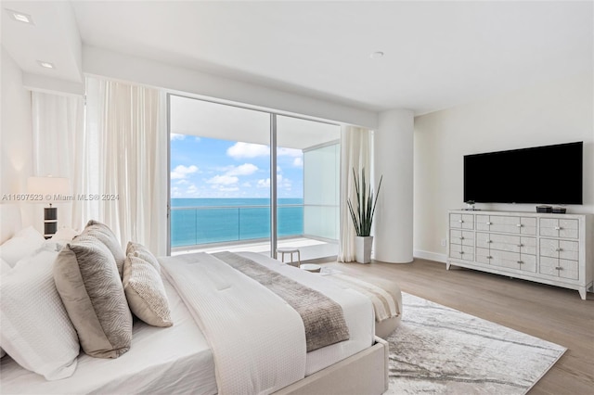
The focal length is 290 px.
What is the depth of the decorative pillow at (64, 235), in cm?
261.9
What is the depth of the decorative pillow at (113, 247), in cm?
186.0
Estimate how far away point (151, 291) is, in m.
1.381
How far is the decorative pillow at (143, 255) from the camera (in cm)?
194.9
